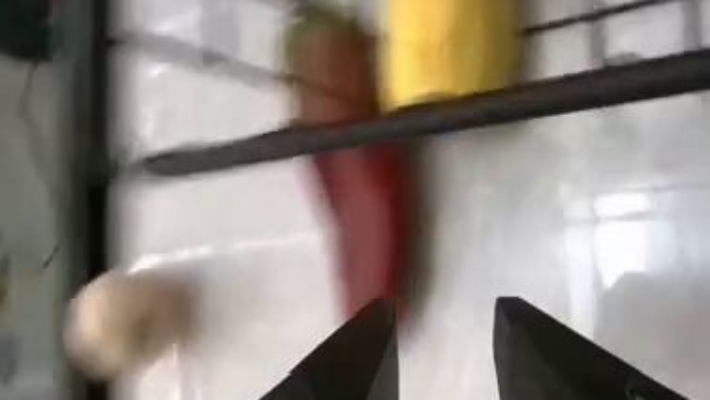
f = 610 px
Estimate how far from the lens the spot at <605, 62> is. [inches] 7.7 inches, roughly.
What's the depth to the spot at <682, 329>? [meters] Roughly 0.174 meters from the viewpoint.
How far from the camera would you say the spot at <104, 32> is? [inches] The camera is 13.6 inches from the spot at <104, 32>.
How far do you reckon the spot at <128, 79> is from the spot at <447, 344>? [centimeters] That's roughly 22.8 centimeters.
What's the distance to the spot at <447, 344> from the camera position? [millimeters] Somewhere near 217 millimeters.
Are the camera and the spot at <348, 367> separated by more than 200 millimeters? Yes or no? no
